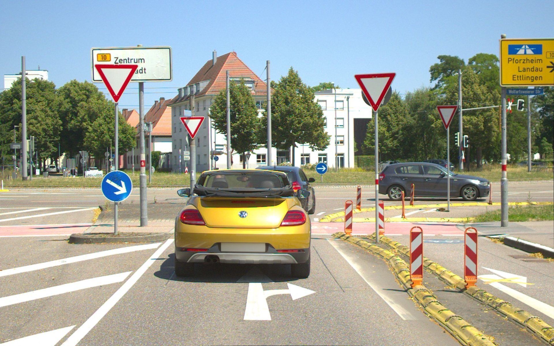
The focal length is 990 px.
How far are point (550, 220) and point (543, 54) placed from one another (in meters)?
4.79

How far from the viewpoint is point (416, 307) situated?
10.6m

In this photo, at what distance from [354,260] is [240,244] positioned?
3814 millimetres

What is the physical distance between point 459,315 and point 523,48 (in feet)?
46.4

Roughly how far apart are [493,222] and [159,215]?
28.5ft

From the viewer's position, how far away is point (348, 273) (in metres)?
13.8

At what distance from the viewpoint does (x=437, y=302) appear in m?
10.5

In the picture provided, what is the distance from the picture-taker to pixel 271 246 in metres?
12.0

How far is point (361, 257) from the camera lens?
1611cm

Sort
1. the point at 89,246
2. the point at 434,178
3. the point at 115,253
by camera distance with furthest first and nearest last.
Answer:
the point at 434,178
the point at 89,246
the point at 115,253

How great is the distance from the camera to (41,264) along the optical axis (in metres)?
15.0

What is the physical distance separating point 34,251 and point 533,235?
995 cm

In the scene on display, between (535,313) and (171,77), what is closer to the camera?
(535,313)

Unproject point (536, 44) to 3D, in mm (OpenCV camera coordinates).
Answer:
(6080, -2884, 22985)

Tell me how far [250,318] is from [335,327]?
3.25 feet

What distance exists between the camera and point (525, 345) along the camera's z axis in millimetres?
8495

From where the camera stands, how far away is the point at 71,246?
18042mm

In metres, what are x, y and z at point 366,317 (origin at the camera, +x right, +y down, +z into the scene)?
(0.92, 1.47, 9.90)

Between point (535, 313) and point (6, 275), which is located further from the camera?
point (6, 275)

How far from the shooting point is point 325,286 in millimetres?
12350

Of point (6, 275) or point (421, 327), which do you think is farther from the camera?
point (6, 275)

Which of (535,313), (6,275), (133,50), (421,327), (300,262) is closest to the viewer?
(421,327)

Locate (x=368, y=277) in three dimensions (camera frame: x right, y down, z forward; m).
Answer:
(1.27, 1.45, 13.40)
